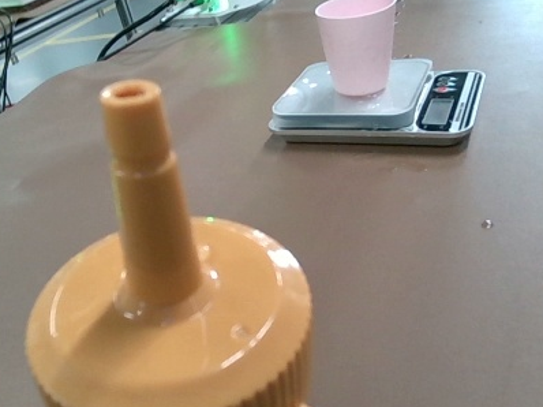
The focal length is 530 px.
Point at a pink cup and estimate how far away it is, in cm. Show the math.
Pixel: (355, 23)
Opposite edges: (322, 43), (392, 43)
Span in the image = 392 - 322 = 70 px
Real span ~ 6.6 cm
Distance from the camera = focal length * real span / span in the image = 530 * 6.6 / 70 = 50.0 cm
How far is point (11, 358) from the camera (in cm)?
37.7
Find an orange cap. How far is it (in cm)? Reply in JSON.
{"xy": [169, 335], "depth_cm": 8.7}
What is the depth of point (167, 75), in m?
0.837
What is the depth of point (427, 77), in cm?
57.2
